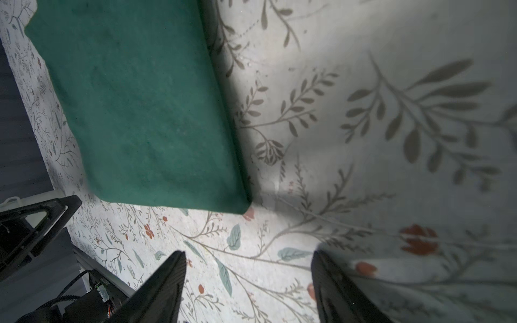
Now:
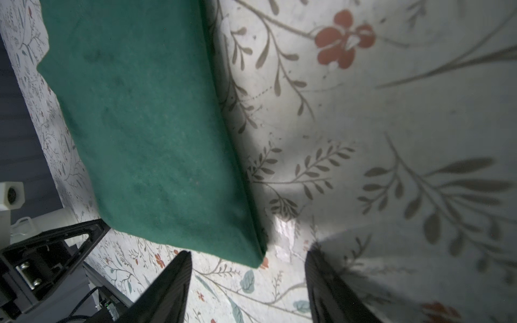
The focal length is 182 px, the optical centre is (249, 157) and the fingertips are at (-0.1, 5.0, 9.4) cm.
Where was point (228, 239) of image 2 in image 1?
[214, 188]
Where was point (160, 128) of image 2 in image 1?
[148, 79]
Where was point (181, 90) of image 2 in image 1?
[167, 23]
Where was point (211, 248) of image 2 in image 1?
[197, 200]
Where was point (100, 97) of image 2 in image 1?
[88, 55]
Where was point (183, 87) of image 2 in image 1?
[168, 19]
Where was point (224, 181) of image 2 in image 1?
[212, 128]
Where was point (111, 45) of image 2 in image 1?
out of view
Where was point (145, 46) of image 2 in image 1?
out of view
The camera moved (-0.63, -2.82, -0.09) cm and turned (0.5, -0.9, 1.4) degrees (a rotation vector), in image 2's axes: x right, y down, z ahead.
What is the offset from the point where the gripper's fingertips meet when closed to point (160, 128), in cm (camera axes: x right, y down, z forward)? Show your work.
Match in image 1: (148, 79)
Lens distortion: small
With the camera's turn undone = (148, 79) rotated by (-0.5, 0.9, -1.4) degrees = (150, 84)
Disparity in y = 84 - 128 = -44 px
Pixels from centre = 84 - 157 = -73 px
Depth = (focal length × move down - pixels from centre × move ahead) / disparity = (182 × (-2.82) - (-73) × (-0.09)) / (-44) = (-513.24 - 6.57) / (-44) = -519.81 / (-44) = 11.8 cm
Right of the camera = (x - centre x) × depth / focal length = (160 - 249) × 11.8 / 182 = -5.8 cm
Down from the camera = (y - centre y) × depth / focal length = (128 - 157) × 11.8 / 182 = -1.9 cm
Offset = (right, down, depth) - fingertips = (-5.8, -1.9, 11.8) - (-0.1, 5.0, 9.4) = (-5.7, -6.9, 2.4) cm
Would closing now pinch that exact spot? no
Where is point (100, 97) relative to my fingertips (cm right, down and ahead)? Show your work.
Match in image 1: (88, 55)
Lens distortion: small
With the camera's turn undone = (88, 55) rotated by (-0.5, 0.9, -1.4) degrees = (91, 62)
Disparity in y = 62 - 97 = -35 px
Pixels from centre = 62 - 157 = -95 px
Depth = (focal length × move down - pixels from centre × move ahead) / disparity = (182 × (-2.82) - (-95) × (-0.09)) / (-35) = (-513.24 - 8.55) / (-35) = -521.79 / (-35) = 14.9 cm
Right of the camera ≈ -12.2 cm
Down from the camera ≈ -4.6 cm
Offset = (right, down, depth) - fingertips = (-12.2, -4.6, 14.9) - (-0.1, 5.0, 9.4) = (-12.1, -9.6, 5.5) cm
Would closing now pinch that exact spot? no
